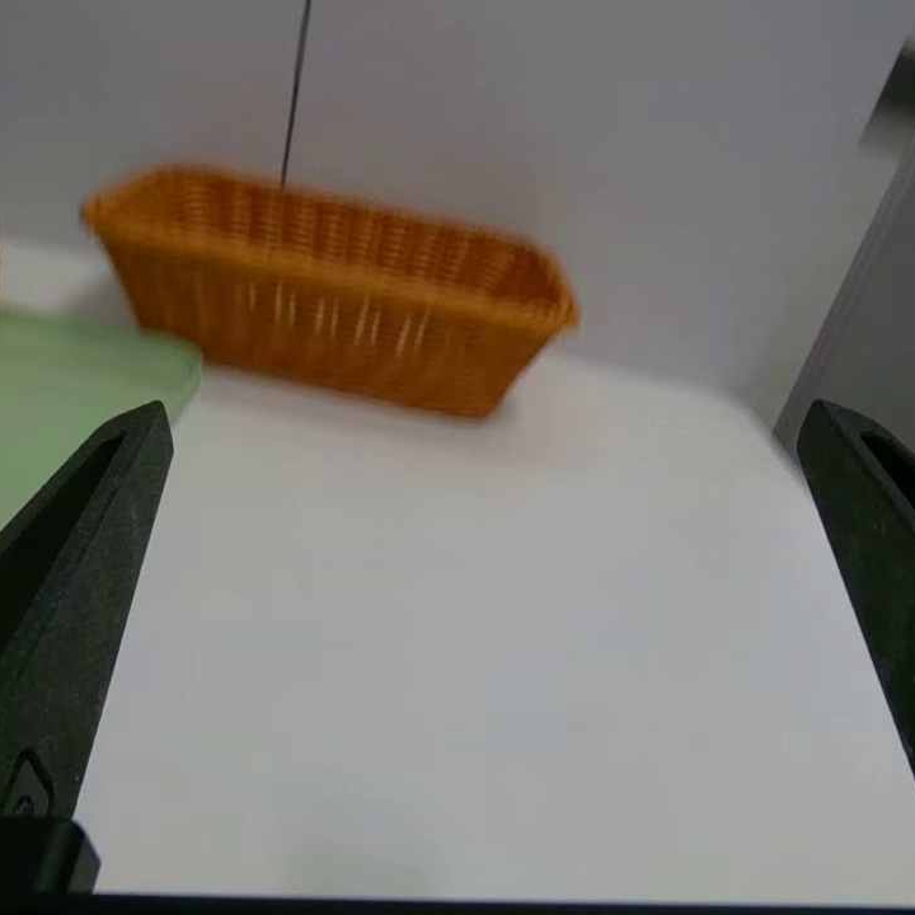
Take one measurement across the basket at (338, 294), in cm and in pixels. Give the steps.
True size ≈ 24.9 cm
Edges: (99, 238), (546, 340)
Size in the image = √((546 - 99)² + (340 - 238)²) = 458 px
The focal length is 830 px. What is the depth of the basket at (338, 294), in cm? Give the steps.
Depth = focal length × true size / size in the image = 830 × 24.9 / 458 = 45.1 cm
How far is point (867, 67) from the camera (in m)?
0.566
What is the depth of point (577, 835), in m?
0.263
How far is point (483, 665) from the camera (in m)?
0.326
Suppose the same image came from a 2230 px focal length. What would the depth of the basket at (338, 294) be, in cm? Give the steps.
Depth = focal length × true size / size in the image = 2230 × 24.9 / 458 = 121.2 cm
